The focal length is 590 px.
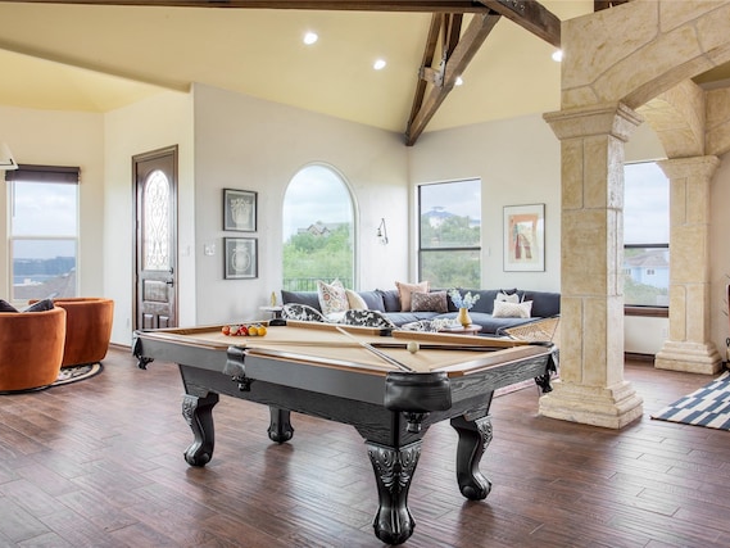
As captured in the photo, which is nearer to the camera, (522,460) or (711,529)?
(711,529)

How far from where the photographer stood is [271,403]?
3.01 metres

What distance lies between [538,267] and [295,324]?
5144 mm

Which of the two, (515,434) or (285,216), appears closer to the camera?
(515,434)

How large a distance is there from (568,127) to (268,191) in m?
4.05

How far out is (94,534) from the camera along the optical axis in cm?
255

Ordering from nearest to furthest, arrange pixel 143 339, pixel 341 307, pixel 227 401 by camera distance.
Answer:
pixel 143 339, pixel 227 401, pixel 341 307

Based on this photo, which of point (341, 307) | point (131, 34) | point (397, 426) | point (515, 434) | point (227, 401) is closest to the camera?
point (397, 426)

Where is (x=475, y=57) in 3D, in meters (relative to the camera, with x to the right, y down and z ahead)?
(1.44, -2.84, 7.71)

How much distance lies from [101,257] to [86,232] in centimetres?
39

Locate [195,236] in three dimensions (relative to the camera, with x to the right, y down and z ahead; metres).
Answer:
(-1.94, -0.43, 6.66)

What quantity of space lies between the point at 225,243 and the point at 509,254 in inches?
159

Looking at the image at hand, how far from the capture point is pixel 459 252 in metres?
9.10

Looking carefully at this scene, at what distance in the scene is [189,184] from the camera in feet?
22.0

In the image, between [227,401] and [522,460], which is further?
[227,401]

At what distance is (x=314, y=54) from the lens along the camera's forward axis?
7.06m

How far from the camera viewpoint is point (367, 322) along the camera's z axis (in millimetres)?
4334

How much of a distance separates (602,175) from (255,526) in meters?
3.44

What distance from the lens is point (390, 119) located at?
903 centimetres

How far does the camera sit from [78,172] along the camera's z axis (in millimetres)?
7980

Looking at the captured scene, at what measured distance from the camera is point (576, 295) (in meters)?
4.52

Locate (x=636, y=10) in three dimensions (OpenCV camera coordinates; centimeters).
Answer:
(193, -187, 421)

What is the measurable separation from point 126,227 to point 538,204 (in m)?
5.63
